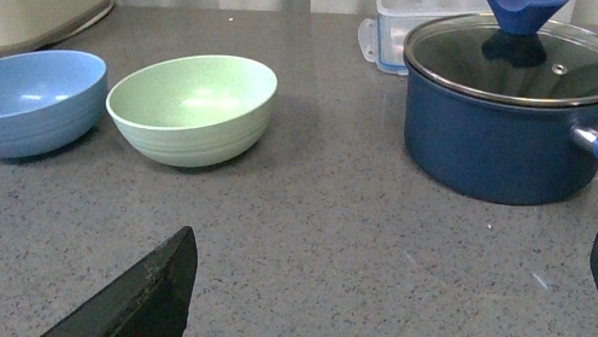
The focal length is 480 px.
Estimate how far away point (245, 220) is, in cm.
32.9
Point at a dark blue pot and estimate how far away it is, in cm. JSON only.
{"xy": [515, 121], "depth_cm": 29.7}
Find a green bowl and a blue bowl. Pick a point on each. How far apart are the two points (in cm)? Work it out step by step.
Green bowl: pixel (194, 106), depth ≈ 43.3 cm
Blue bowl: pixel (29, 99), depth ≈ 44.2 cm
Difference across the image ≈ 15.7 cm
Depth difference = 44.2 - 43.3 = 0.9 cm
Total distance = √(difference across the image² + depth difference²) = √(15.7² + 0.9²) = 15.7 cm
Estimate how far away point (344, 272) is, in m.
0.288
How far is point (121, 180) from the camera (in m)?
0.369
